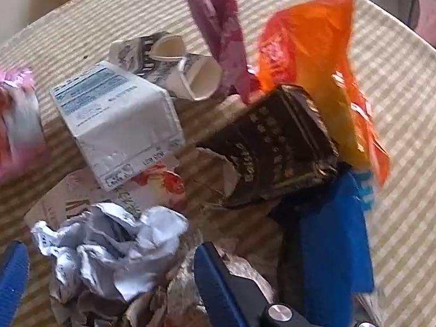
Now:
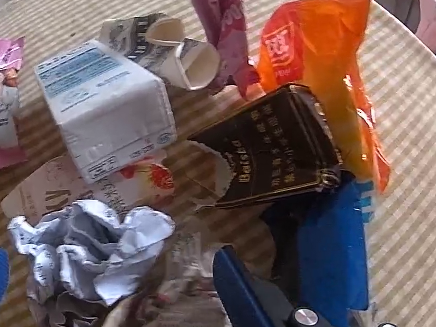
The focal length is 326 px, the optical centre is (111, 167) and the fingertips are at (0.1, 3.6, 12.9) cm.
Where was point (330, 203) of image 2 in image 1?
[331, 194]
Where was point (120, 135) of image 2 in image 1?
[132, 143]
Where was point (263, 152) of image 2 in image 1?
[265, 152]
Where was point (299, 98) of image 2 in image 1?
[292, 97]
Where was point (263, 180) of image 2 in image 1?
[266, 178]
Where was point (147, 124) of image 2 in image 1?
[156, 132]
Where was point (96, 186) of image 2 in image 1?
[113, 194]
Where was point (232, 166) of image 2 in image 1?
[237, 168]
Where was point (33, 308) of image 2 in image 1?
[55, 309]
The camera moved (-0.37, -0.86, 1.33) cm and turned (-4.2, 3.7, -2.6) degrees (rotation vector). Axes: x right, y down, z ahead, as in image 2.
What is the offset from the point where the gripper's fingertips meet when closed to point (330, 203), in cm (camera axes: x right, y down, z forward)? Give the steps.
Same point in image 1: (331, 194)
Lens distortion: significant, but it mostly cancels in the depth
Without the rotation = (331, 194) rotated by (4.2, -3.7, 2.6) degrees = (300, 178)
Parallax in x = 300 − 330 = -30 px
Pixels from centre = 300 − 111 = 189 px
Depth = (focal length × move right − pixels from centre × move ahead) / parallax = (326 × (-0.37) − 189 × 1.33) / (-30) = (-120.62 − 251.37) / (-30) = -371.99 / (-30) = 12.4 cm
Right of the camera ≈ 10.1 cm
Down from the camera ≈ 1.6 cm
Offset = (right, down, depth) − fingertips = (10.1, 1.6, 12.4) − (0.1, 3.6, 12.9) = (10.0, -2.0, -0.5) cm
Between the fingers? no
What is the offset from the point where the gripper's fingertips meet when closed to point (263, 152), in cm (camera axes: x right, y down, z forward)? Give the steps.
Same point in image 1: (265, 152)
Lens distortion: significant, but it mostly cancels in the depth
Without the rotation = (265, 152) rotated by (4.2, -3.7, 2.6) degrees = (242, 135)
Parallax in x = 242 − 263 = -21 px
Pixels from centre = 242 − 111 = 131 px
Depth = (focal length × move right − pixels from centre × move ahead) / parallax = (326 × (-0.37) − 131 × 1.33) / (-21) = (-120.62 − 174.23) / (-21) = -294.85 / (-21) = 14.0 cm
Right of the camera ≈ 7.1 cm
Down from the camera ≈ -0.7 cm
Offset = (right, down, depth) − fingertips = (7.1, -0.7, 14.0) − (0.1, 3.6, 12.9) = (7.0, -4.3, 1.1) cm
Between the fingers? no
